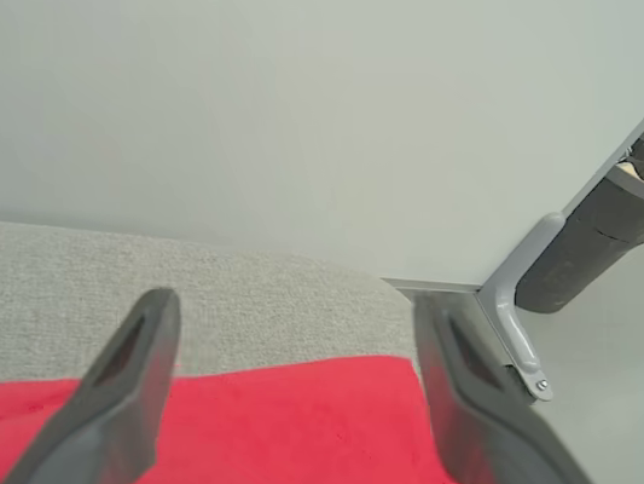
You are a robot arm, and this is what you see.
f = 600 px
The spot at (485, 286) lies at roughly 949 mm from the camera.
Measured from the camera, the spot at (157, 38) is 518 mm away.
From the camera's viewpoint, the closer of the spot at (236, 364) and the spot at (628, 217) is the spot at (236, 364).
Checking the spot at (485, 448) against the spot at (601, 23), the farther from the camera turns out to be the spot at (601, 23).
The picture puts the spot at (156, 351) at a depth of 93 mm.
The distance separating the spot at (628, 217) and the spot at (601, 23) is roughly 391 mm.
